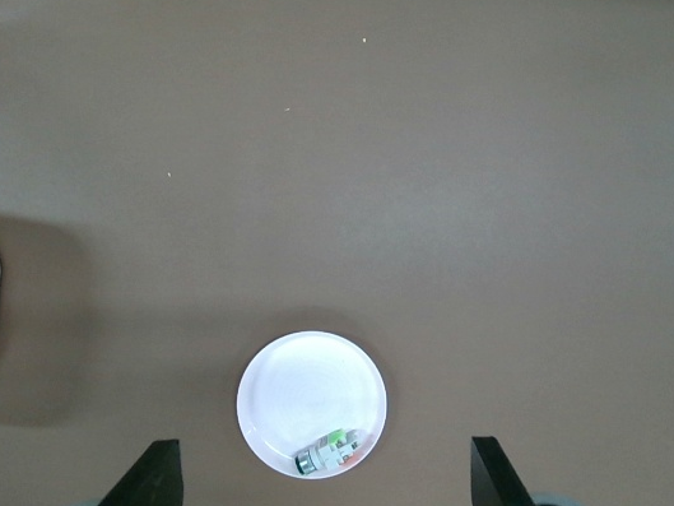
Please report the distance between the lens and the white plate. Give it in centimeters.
61.8 centimetres
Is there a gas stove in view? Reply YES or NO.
NO
